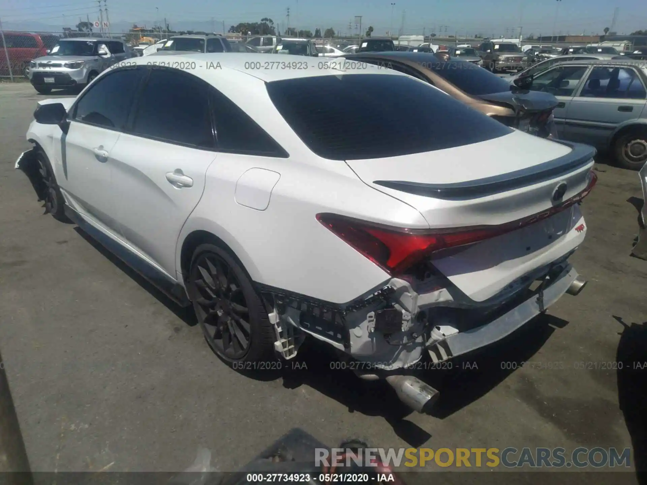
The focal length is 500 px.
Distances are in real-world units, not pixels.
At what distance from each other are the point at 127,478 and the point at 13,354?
140cm

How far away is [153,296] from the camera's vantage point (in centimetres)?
387

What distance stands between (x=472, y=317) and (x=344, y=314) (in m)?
0.63

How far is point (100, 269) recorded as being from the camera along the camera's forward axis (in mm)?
4289

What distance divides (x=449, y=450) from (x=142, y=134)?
8.89 feet

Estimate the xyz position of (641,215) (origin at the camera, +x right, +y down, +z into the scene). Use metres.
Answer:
(1.97, -0.17, 3.11)

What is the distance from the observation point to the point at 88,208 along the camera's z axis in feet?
13.8

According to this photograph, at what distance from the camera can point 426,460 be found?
243 cm

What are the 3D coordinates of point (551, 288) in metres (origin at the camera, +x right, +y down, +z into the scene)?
(1.29, 0.26, 2.84)

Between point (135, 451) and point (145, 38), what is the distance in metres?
40.3

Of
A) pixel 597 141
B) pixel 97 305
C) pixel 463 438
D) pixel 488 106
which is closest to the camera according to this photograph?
pixel 463 438

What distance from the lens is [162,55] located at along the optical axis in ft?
12.1

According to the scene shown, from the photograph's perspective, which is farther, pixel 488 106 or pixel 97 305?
pixel 488 106

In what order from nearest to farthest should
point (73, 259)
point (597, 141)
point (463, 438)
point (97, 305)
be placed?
point (463, 438) → point (97, 305) → point (73, 259) → point (597, 141)

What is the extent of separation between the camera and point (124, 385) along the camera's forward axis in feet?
9.41

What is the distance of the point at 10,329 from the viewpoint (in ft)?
11.1

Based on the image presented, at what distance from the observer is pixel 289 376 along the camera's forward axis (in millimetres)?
2965

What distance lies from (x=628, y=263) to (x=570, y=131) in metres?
4.28

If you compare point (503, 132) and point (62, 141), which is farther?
point (62, 141)

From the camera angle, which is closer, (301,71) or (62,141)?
(301,71)

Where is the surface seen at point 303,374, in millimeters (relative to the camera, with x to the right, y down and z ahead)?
(-120, 788, 2988)

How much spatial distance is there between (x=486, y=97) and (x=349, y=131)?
431 cm

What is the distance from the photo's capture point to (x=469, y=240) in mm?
2109
